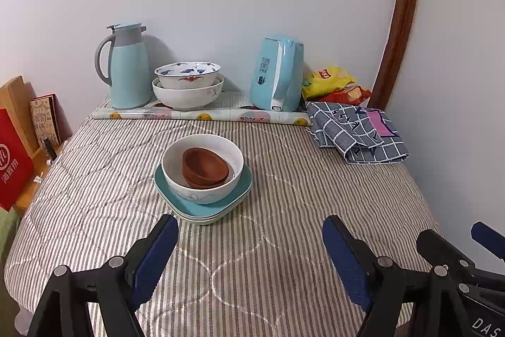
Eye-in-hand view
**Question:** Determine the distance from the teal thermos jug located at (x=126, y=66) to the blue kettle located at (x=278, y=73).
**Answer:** Roughly 398 mm.

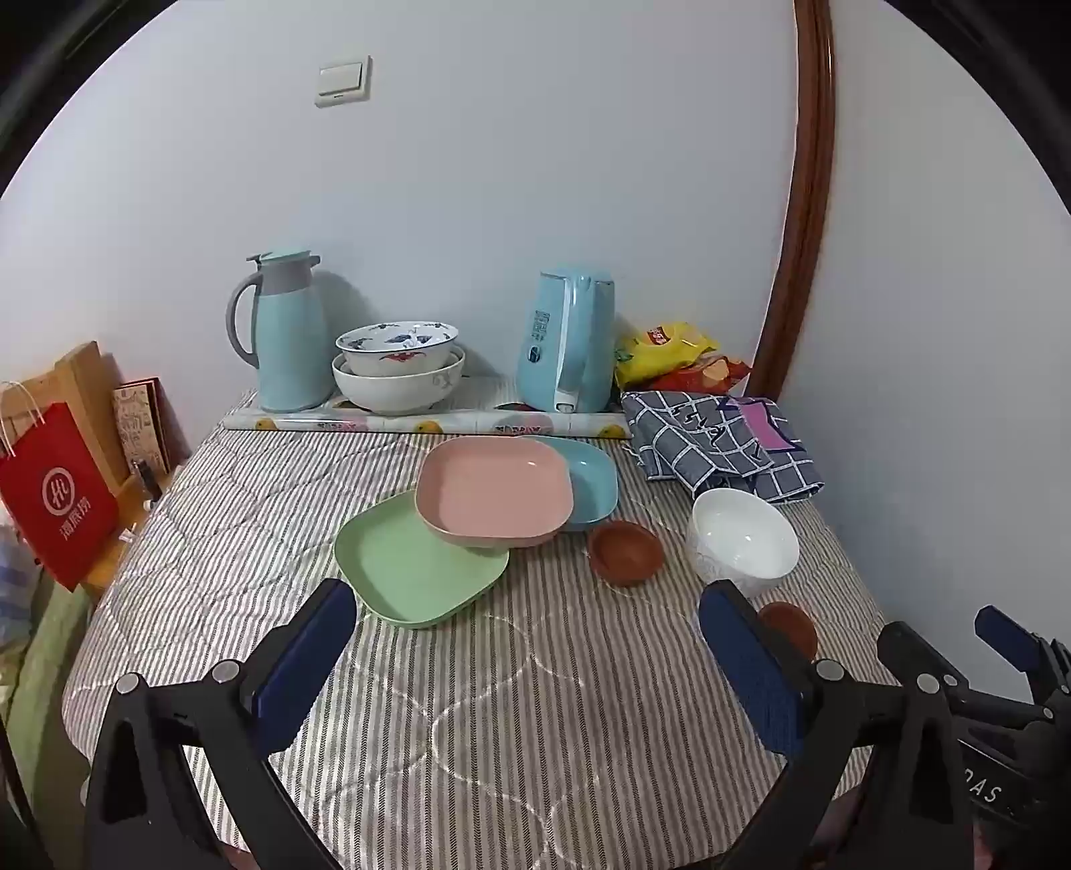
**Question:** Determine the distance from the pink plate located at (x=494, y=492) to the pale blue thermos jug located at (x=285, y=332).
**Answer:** Roughly 389 mm.

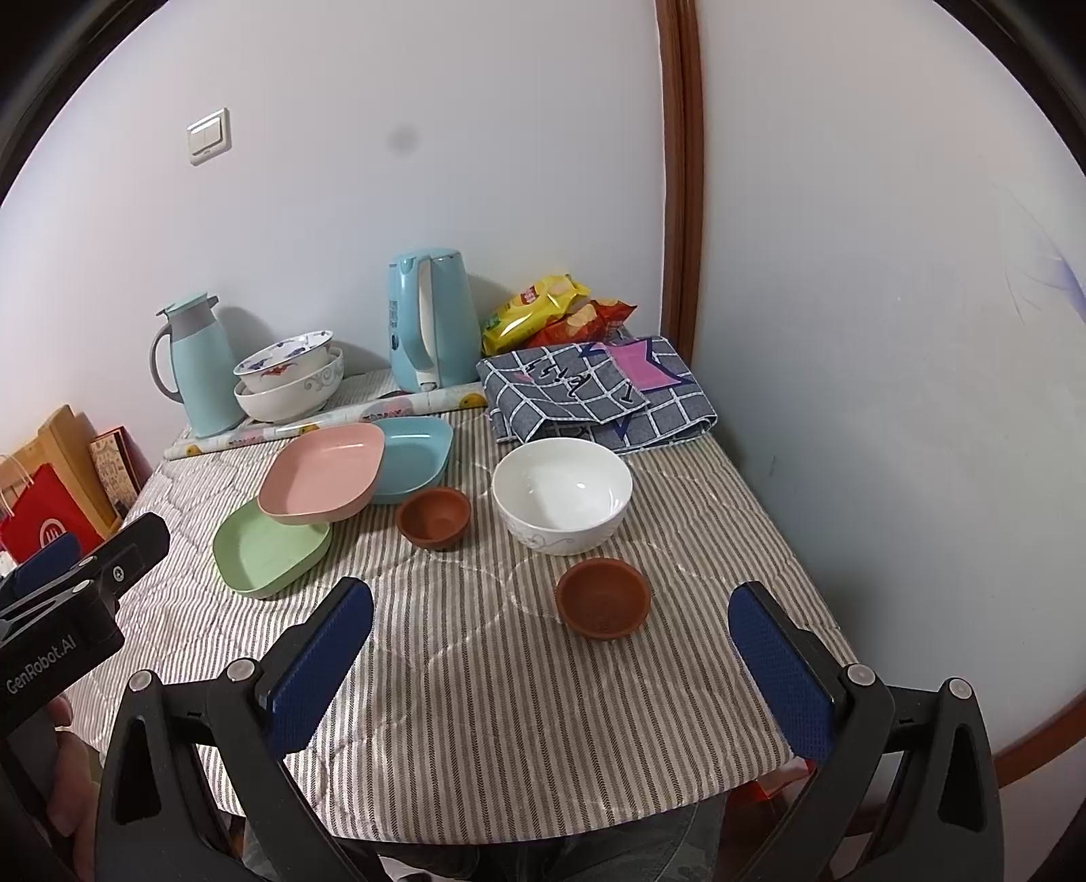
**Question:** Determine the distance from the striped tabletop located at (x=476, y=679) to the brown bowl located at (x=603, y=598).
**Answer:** Roughly 119 mm.

